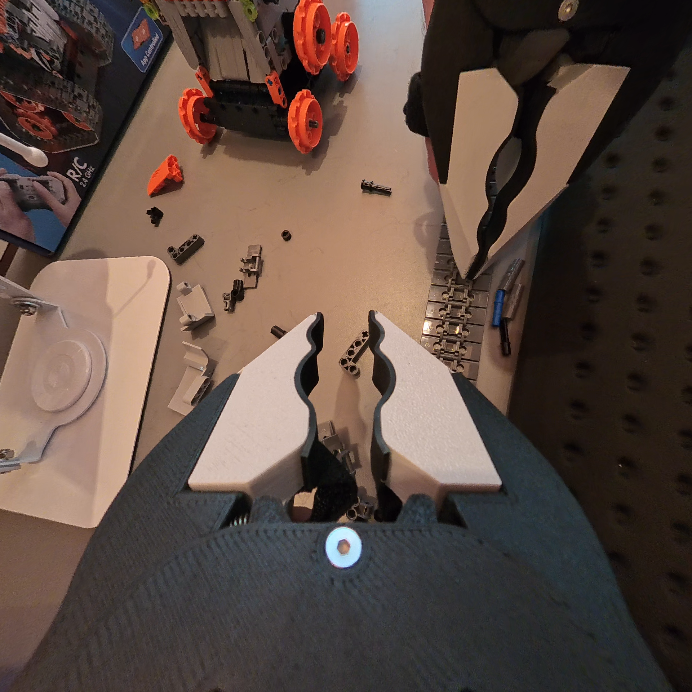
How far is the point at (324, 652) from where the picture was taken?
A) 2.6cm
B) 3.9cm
B
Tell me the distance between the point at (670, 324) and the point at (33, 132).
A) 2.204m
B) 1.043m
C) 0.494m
C
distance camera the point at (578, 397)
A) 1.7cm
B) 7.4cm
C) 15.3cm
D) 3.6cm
C
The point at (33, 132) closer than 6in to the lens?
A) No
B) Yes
A
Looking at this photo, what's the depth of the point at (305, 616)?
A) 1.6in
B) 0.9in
A
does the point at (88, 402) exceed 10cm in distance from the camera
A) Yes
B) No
A
